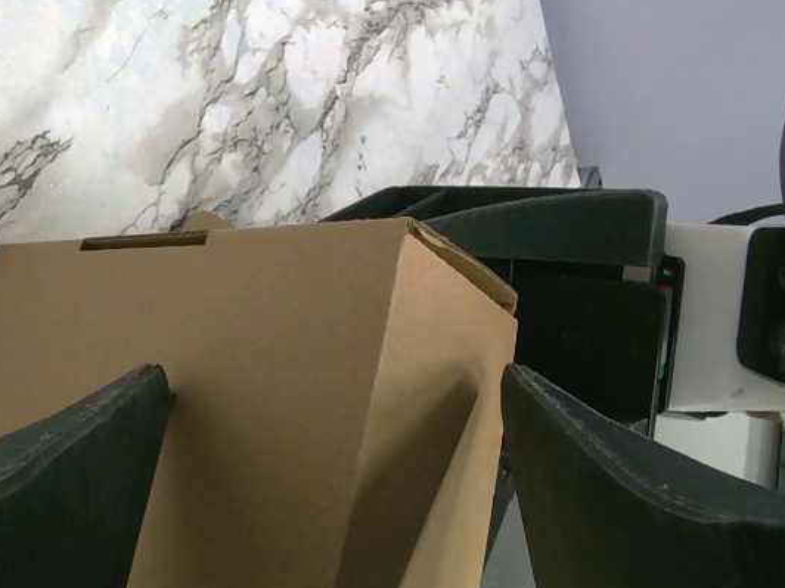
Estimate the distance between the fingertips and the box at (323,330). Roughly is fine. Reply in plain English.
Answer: Around 2 centimetres to the box.
